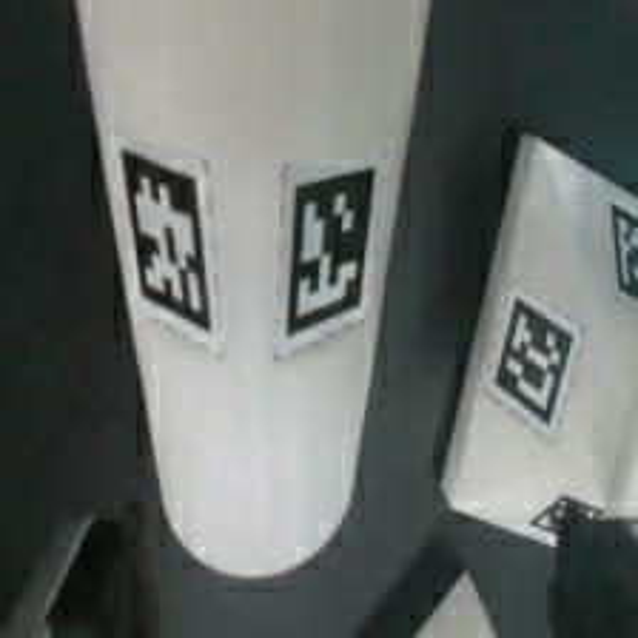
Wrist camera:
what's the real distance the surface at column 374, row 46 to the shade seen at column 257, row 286 Roughly 34 millimeters.
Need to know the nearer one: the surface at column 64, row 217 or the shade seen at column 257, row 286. Closer: the shade seen at column 257, row 286
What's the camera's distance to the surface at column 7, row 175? 147 millimeters from the camera.
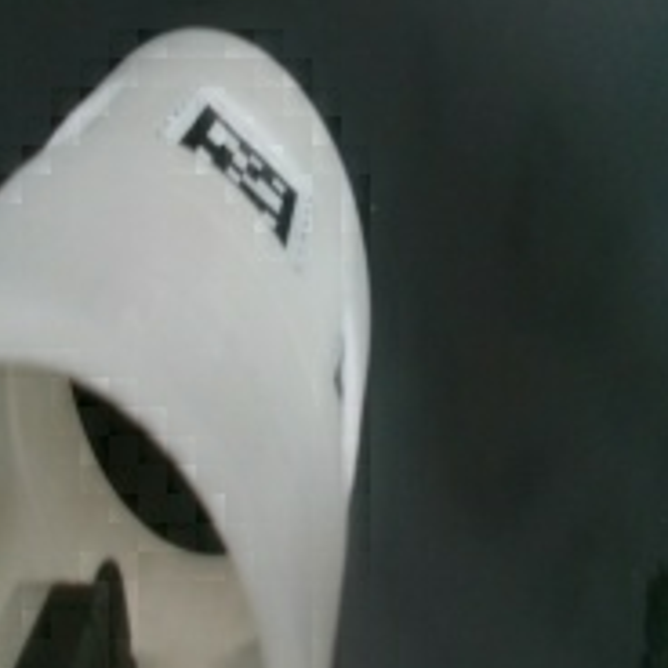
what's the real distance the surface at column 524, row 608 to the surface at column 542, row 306 Roughly 56 millimeters.
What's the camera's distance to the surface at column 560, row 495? 178 millimeters from the camera.
